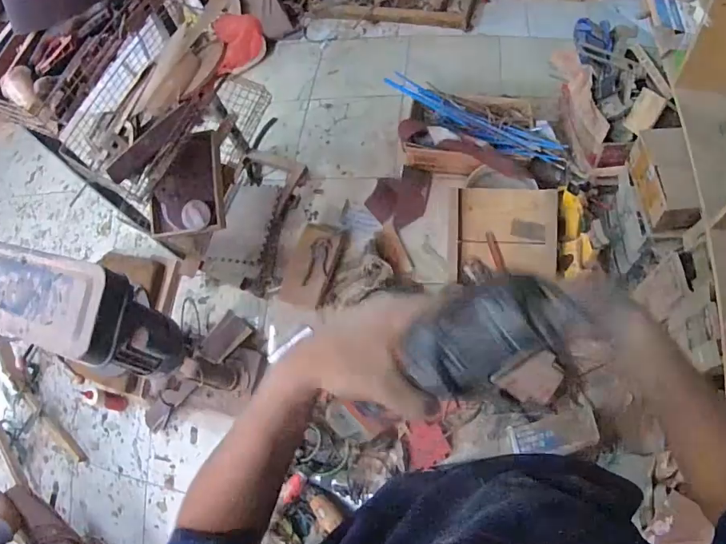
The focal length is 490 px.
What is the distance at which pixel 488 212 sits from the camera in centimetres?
147.1

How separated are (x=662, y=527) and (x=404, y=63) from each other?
1793 millimetres

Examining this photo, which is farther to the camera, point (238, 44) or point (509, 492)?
point (238, 44)

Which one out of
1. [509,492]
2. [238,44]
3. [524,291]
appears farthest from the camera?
[238,44]

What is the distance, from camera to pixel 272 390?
1.200ft

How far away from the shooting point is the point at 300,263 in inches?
62.81

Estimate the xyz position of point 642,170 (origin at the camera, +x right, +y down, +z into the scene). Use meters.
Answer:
(0.690, -0.253, 1.060)

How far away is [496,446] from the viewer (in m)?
1.318

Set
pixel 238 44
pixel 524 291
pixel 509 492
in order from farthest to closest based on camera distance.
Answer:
pixel 238 44 > pixel 509 492 > pixel 524 291

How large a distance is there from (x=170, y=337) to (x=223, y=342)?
668 mm

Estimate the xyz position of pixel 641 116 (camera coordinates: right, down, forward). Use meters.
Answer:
(0.741, -0.423, 1.122)

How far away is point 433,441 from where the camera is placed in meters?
1.368

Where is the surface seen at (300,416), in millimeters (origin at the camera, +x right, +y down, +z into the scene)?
(-51, 115, 379)

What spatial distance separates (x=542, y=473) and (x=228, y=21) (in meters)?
1.170

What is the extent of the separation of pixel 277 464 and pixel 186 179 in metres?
1.027

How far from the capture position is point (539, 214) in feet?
4.636

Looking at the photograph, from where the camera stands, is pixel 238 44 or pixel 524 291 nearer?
pixel 524 291

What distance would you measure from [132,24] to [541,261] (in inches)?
49.55

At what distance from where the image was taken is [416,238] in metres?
1.633

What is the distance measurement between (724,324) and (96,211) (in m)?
2.284

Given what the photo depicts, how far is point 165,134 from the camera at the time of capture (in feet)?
3.468

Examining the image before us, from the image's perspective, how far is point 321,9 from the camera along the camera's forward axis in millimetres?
2056
